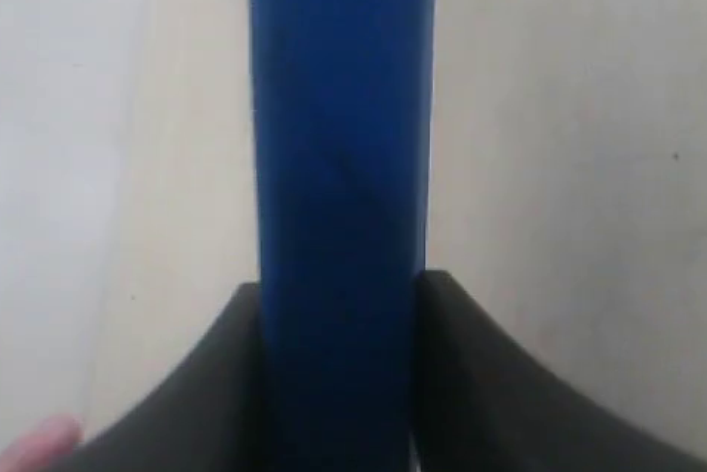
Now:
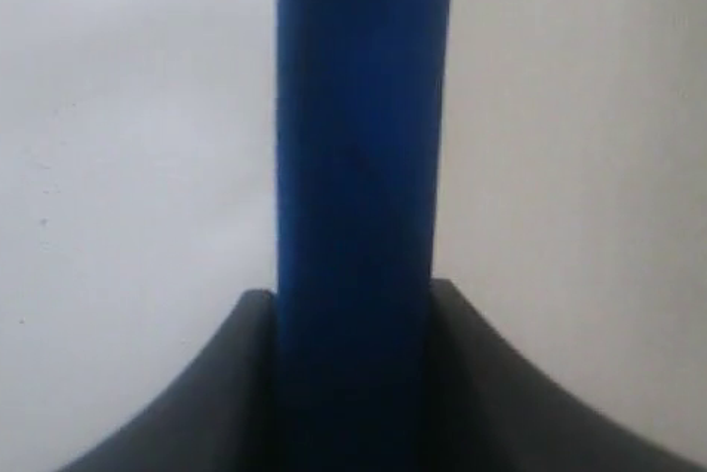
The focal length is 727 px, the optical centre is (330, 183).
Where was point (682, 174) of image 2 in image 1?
[446, 201]
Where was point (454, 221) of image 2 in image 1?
[219, 206]
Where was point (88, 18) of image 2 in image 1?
out of view
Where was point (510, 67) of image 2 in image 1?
hidden
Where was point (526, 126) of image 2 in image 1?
hidden
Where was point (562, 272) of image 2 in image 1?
hidden
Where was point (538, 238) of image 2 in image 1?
hidden
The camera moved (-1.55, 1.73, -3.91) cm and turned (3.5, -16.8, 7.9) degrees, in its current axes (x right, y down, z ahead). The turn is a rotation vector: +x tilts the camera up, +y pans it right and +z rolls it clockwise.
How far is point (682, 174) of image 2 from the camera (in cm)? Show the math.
Same point in image 1: (446, 201)
Lens distortion: small
Corrected for the turn = (446, 201) rotated by (-3.5, 16.8, -7.9) degrees = (687, 216)
Parallax in y = 216 - 174 = 42 px
Pixels from centre = 216 - 183 = 33 px
Depth = (focal length · move down - pixels from centre · move ahead) / parallax = (727 · 1.73 - 33 · (-3.91)) / 42 = (1257.71 - (-129.03)) / 42 = 1386.74 / 42 = 33.0 cm
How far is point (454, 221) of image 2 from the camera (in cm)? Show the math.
Same point in image 1: (219, 206)
Lens distortion: small
Corrected for the turn = (219, 206) rotated by (-3.5, 16.8, -7.9) degrees = (440, 251)
Parallax in y = 251 - 221 = 30 px
Pixels from centre = 251 - 183 = 68 px
Depth = (focal length · move down - pixels from centre · move ahead) / parallax = (727 · 1.73 - 68 · (-3.91)) / 30 = (1257.71 - (-265.88)) / 30 = 1523.59 / 30 = 50.8 cm
